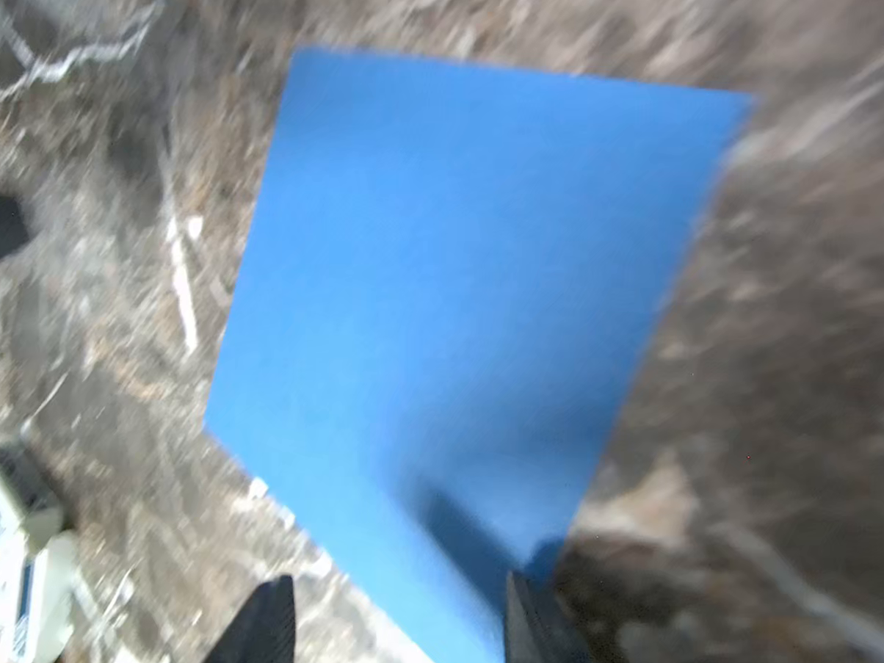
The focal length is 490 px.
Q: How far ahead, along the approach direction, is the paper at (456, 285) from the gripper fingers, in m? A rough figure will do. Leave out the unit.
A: 0.04
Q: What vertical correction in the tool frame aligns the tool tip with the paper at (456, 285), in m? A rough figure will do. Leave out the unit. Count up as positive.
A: 0.04
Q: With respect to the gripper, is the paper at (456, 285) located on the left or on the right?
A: right
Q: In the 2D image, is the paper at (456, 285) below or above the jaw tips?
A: above
